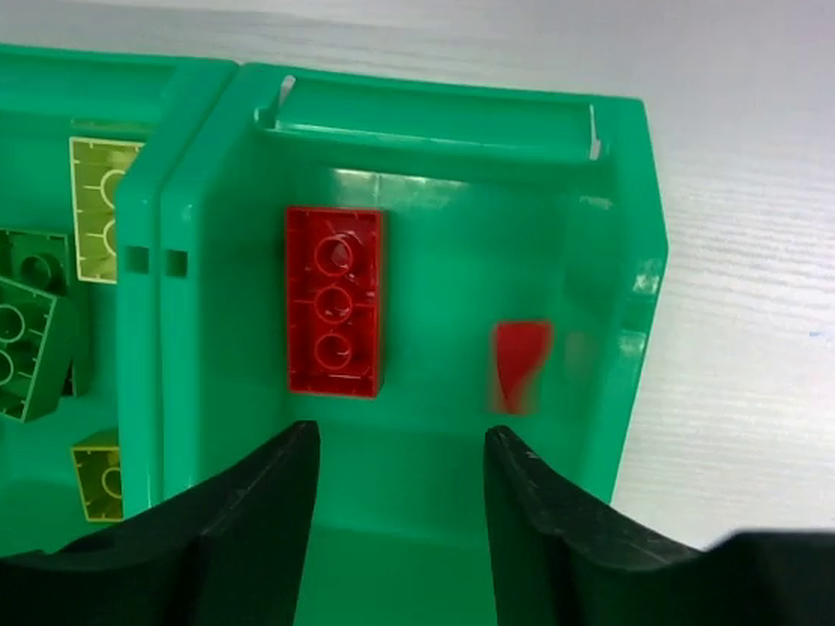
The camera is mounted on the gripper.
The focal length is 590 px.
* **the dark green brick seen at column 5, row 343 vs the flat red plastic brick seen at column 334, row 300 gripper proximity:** The flat red plastic brick.
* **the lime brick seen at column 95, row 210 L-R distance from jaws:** Left: 4.1 inches.
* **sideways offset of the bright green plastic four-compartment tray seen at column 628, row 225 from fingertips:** Right: 2.1 inches.
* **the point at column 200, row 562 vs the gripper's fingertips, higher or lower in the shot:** Lower.
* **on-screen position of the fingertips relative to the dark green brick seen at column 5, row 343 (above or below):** Below.
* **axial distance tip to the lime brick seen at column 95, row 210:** 3.3 inches.
